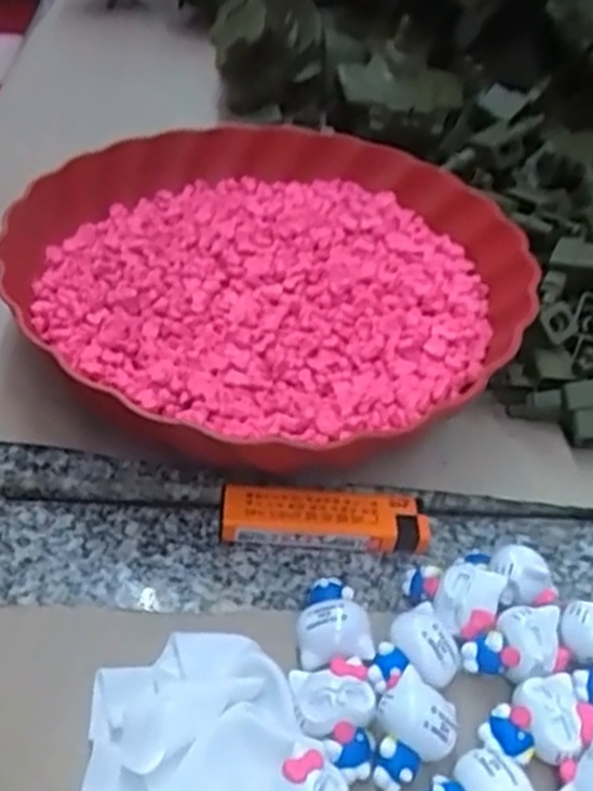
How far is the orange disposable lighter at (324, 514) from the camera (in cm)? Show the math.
Opposite edges: (220, 513), (429, 525)
Real size: about 8.3 cm
Apparent size = sqrt((429 - 220)^2 + (525 - 513)^2) = 209 px
Focal length: about 840 px
Distance from the camera = focal length * real size / apparent size = 840 * 8.3 / 209 = 33.4 cm
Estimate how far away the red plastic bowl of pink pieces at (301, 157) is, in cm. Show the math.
Opposite edges: (0, 253), (534, 319)
Real size: about 26.9 cm
Apparent size = sqrt((534 - 0)^2 + (319 - 253)^2) = 538 px
Distance from the camera = focal length * real size / apparent size = 840 * 26.9 / 538 = 42.0 cm
